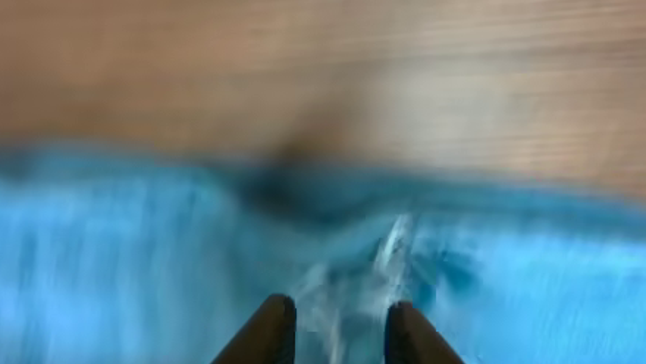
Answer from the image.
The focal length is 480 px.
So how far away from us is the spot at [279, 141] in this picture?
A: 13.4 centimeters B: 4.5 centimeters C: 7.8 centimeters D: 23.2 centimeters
D
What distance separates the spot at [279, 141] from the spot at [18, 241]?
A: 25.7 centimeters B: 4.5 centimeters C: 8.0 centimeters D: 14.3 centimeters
D
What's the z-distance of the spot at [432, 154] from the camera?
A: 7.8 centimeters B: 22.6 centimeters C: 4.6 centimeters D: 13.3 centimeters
B
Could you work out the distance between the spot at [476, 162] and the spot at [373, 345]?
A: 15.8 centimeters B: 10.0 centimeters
B
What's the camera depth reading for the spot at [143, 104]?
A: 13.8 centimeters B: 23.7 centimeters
B
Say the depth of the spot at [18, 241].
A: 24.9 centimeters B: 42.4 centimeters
A
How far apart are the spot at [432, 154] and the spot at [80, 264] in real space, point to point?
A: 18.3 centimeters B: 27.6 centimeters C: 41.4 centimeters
A
